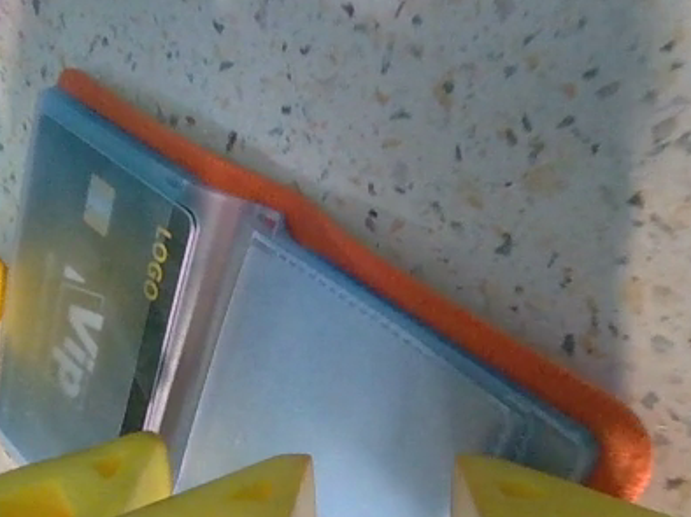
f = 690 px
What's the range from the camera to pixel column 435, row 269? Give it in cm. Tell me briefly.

The range from the camera to pixel column 435, row 269 is 11.1 cm.

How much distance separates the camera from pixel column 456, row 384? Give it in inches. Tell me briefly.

The distance between the lens and pixel column 456, row 384 is 4.0 in.

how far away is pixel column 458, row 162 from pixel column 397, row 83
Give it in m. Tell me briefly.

Pixel column 458, row 162 lies at a distance from pixel column 397, row 83 of about 0.017 m.

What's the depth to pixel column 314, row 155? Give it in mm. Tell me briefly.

The camera sees pixel column 314, row 155 at a depth of 122 mm.

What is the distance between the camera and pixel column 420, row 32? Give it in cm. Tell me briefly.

Pixel column 420, row 32 has a depth from the camera of 10.6 cm.

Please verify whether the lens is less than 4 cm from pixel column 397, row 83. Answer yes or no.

no

